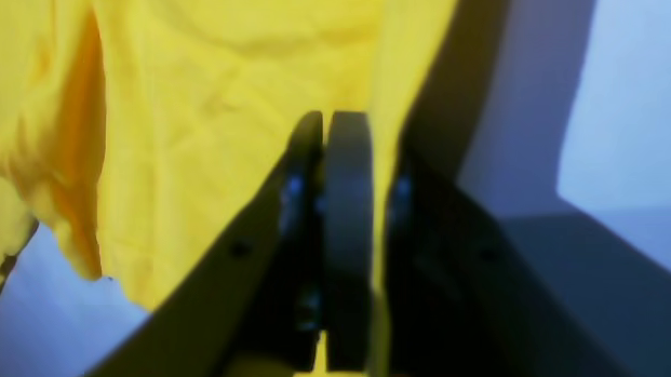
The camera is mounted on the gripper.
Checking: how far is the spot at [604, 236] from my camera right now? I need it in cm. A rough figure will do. about 10 cm
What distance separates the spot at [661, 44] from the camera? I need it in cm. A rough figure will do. about 9 cm
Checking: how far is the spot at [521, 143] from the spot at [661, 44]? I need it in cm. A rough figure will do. about 3 cm
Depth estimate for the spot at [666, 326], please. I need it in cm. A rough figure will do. about 10 cm
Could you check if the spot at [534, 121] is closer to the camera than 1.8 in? no
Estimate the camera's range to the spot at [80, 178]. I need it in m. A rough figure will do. about 0.21 m
